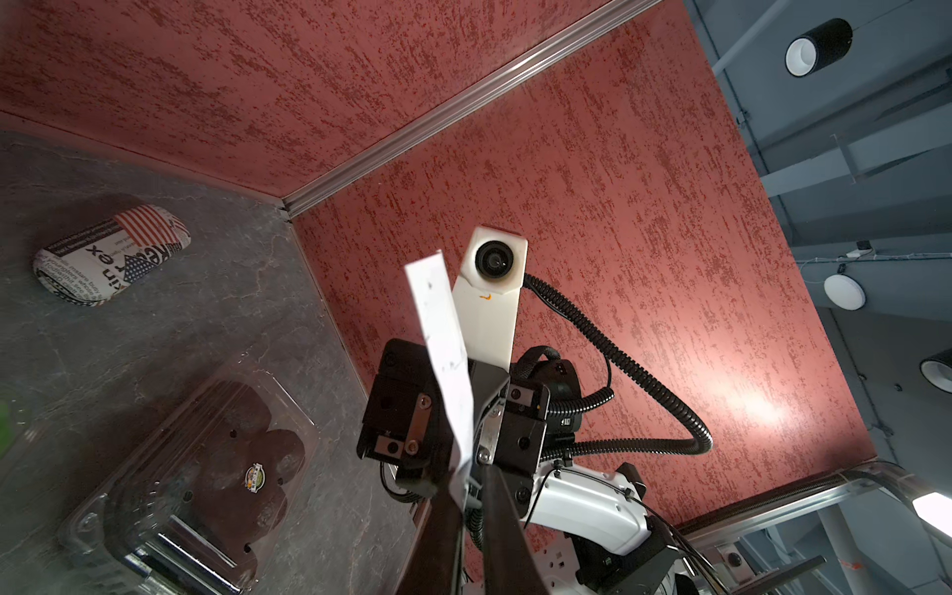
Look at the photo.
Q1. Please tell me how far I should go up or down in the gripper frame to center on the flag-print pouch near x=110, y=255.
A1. down 0.029 metres

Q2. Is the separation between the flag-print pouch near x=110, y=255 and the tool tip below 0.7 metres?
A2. yes

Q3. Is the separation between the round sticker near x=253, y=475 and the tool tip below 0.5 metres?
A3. yes

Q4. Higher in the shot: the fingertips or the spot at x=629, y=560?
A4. the fingertips

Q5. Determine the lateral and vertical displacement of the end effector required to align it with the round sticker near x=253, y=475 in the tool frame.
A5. left 0.216 metres; down 0.209 metres

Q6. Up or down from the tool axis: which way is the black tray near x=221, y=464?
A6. down

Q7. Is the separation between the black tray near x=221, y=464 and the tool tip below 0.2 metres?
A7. no

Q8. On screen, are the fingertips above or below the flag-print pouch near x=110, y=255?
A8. below

